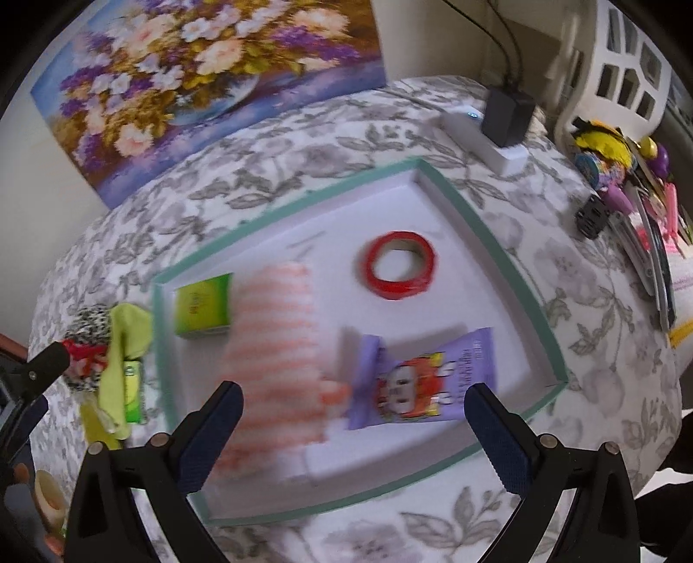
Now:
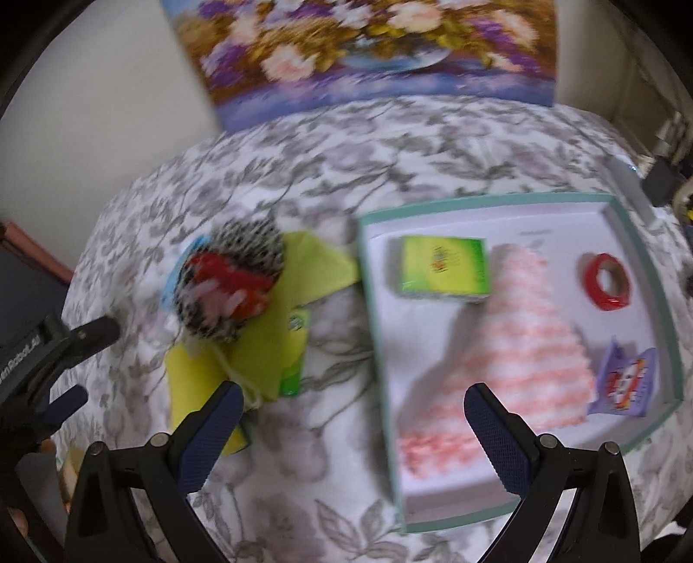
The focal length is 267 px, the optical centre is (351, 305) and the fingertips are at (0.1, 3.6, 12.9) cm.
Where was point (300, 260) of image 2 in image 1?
[124, 325]
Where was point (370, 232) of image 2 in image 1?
[167, 289]
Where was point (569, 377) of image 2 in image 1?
[294, 393]
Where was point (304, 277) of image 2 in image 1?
[130, 337]
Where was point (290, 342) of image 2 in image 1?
[128, 385]
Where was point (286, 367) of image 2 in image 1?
[127, 403]
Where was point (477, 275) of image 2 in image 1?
[220, 309]
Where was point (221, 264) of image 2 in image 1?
[74, 343]
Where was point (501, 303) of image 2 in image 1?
[233, 330]
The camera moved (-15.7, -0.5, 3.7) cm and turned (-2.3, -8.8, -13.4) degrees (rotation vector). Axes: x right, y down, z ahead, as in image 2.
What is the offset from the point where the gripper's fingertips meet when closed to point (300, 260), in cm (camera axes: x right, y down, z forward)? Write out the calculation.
Match in image 1: (124, 325)
Lens distortion: too large to triangulate
Depth by eye ≈ 18.9 cm
Right of the camera = (x − centre x) × depth ÷ focal length = (300 − 351) × 18.9 ÷ 267 = -3.6 cm
Down from the camera = (y − centre y) × depth ÷ focal length = (260 − 305) × 18.9 ÷ 267 = -3.2 cm
From the fingertips = (right, down, depth) − fingertips = (-3.6, -3.2, 18.9) − (0.1, 3.6, 12.9) = (-3.7, -6.8, 6.0) cm
Between the fingers? no
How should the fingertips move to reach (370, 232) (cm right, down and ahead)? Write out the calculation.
Match in image 1: (167, 289)
Lens distortion: too large to triangulate
Depth by eye ≈ 21.5 cm
Right of the camera = (x − centre x) × depth ÷ focal length = (370 − 351) × 21.5 ÷ 267 = 1.5 cm
Down from the camera = (y − centre y) × depth ÷ focal length = (232 − 305) × 21.5 ÷ 267 = -5.9 cm
From the fingertips = (right, down, depth) − fingertips = (1.5, -5.9, 21.5) − (0.1, 3.6, 12.9) = (1.4, -9.5, 8.6) cm
Between the fingers? no
